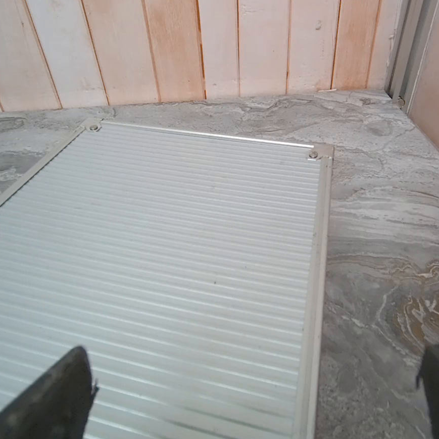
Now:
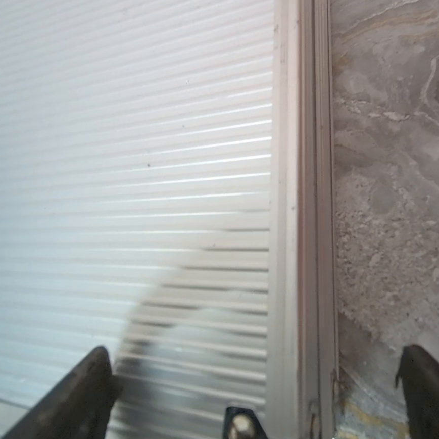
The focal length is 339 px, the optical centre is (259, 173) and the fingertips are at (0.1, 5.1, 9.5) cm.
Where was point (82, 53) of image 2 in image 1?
[174, 197]
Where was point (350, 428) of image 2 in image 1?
out of view
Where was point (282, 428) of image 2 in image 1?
out of view
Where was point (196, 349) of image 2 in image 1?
[217, 416]
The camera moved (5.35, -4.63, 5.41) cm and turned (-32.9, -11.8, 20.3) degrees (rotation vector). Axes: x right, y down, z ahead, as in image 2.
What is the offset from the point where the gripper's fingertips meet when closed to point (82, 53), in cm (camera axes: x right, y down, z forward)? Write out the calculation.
In image 1: (174, 197)
Lens distortion: small
Without the rotation = (174, 197) rotated by (32.9, 11.8, -20.3) degrees = (218, 12)
Shift in x = 218 − 82 = 136 px
Pixels from centre = 218 − 259 = -41 px
Depth = (focal length × move right − pixels from centre × move ahead) / shift = (339 × 5.35 − (-41) × 5.41) / 136 = (1813.65 − (-221.81)) / 136 = 2035.46 / 136 = 15.0 cm
Right of the camera ≈ -7.9 cm
Down from the camera ≈ -4.9 cm
Offset = (right, down, depth) − fingertips = (-7.9, -4.9, 15.0) − (0.1, 5.1, 9.5) = (-8.0, -10.0, 5.5) cm
Between the fingers? no
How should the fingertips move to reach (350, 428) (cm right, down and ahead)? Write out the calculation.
In image 1: out of view, so can't triangulate
Depth by eye ≈ 12.9 cm
Right of the camera ≈ 3.5 cm
Down from the camera ≈ 9.1 cm
Offset = (right, down, depth) − fingertips = (3.5, 9.1, 12.9) − (0.1, 5.1, 9.5) = (3.4, 4.0, 3.4) cm
Between the fingers? no
